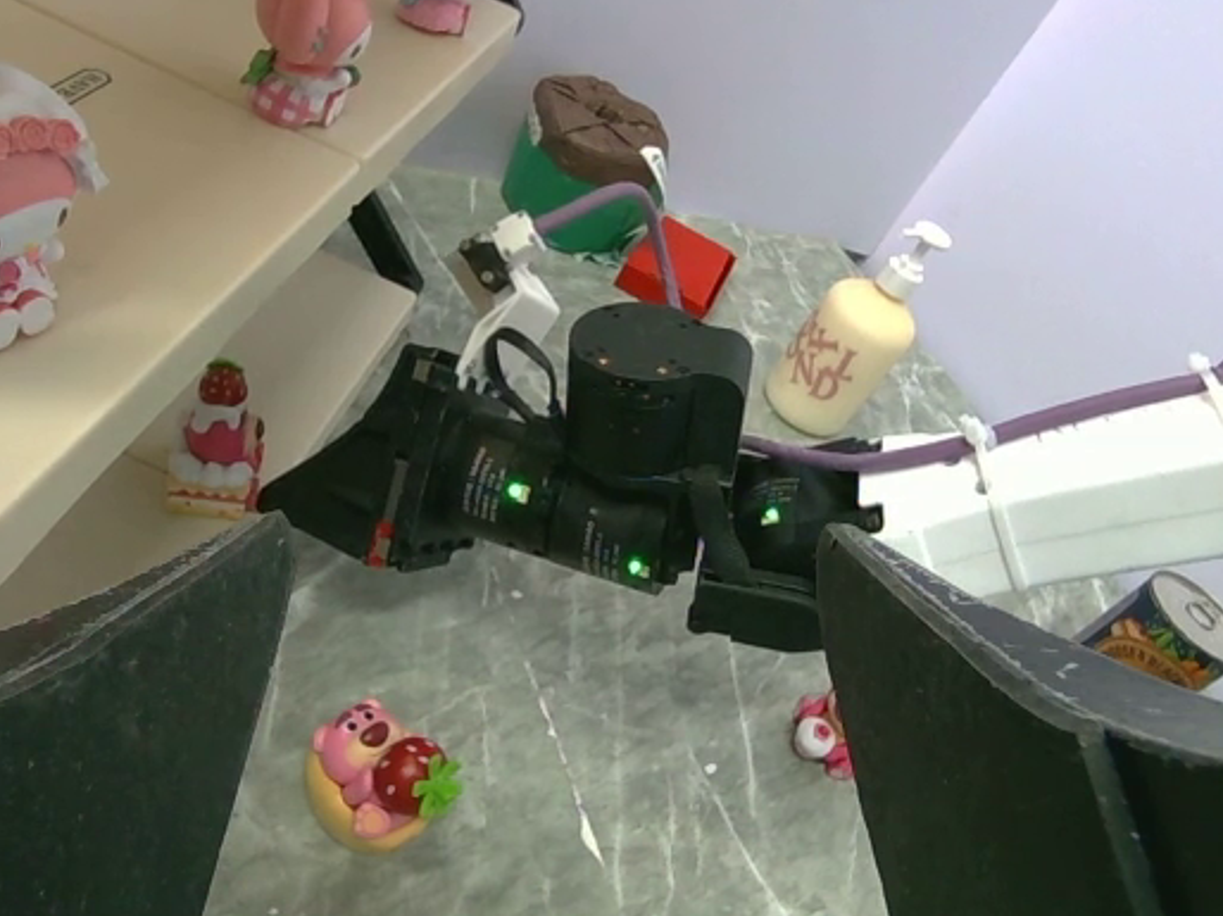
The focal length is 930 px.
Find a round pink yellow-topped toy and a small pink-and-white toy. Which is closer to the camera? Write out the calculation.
Round pink yellow-topped toy: at (381, 779), depth ≈ 38.0 cm
Small pink-and-white toy: at (819, 743), depth ≈ 51.9 cm
Comparison: 38.0 < 51.9
Closer to the camera: round pink yellow-topped toy
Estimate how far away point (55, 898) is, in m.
0.085
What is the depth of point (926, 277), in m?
1.064
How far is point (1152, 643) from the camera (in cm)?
60.7
